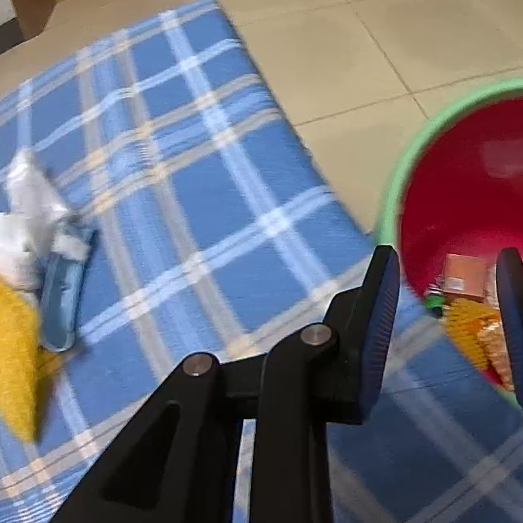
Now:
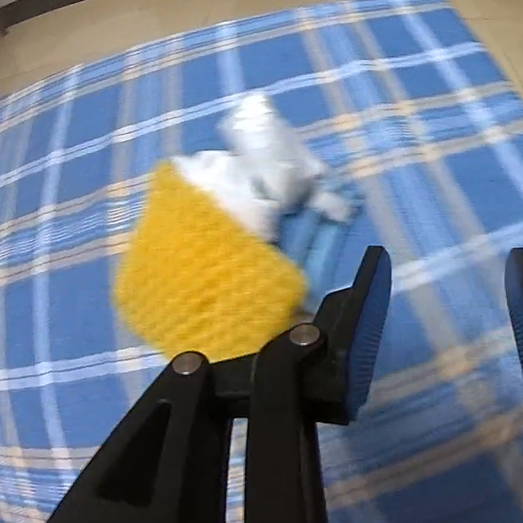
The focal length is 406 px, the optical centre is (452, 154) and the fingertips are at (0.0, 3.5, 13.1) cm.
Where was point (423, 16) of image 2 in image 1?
[184, 26]
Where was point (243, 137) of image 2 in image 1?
[11, 196]
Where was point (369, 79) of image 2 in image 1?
[121, 108]
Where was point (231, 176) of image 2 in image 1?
[0, 234]
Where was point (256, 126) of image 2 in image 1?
[18, 183]
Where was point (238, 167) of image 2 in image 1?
[6, 225]
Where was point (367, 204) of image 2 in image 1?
[104, 238]
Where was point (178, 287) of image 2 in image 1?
out of view
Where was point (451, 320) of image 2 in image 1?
[168, 346]
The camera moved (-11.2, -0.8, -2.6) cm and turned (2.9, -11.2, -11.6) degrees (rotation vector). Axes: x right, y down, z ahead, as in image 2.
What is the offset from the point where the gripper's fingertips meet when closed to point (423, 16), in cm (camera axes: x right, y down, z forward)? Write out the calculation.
In image 1: (184, 26)
Lens distortion: too large to triangulate
Estimated depth ≈ 33.4 cm
Right of the camera ≈ -2.6 cm
Down from the camera ≈ -11.9 cm
From the fingertips = (right, down, depth) − fingertips = (-2.6, -11.9, 33.4) − (0.0, 3.5, 13.1) = (-2.6, -15.4, 20.3) cm
If I closed now, would that point be between the fingertips? no
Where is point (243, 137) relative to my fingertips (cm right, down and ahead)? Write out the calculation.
In image 1: (11, 196)
Lens distortion: too large to triangulate
Estimated depth ≈ 19.4 cm
Right of the camera ≈ -11.1 cm
Down from the camera ≈ -0.9 cm
From the fingertips = (right, down, depth) − fingertips = (-11.1, -0.9, 19.4) − (0.0, 3.5, 13.1) = (-11.1, -4.4, 6.3) cm
If I closed now, would that point be between the fingertips? no
